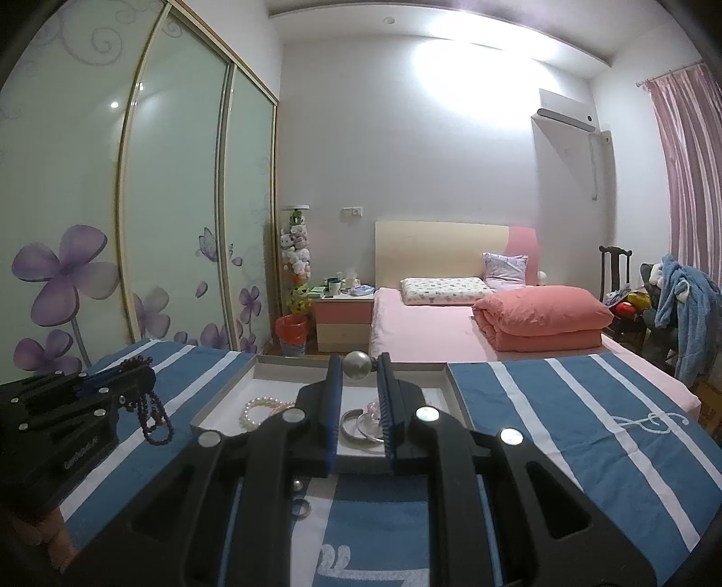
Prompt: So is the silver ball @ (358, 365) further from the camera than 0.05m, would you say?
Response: yes

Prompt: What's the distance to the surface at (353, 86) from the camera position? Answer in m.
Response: The depth is 2.01m.

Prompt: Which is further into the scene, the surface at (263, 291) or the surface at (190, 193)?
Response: The surface at (263, 291), it's more distant.

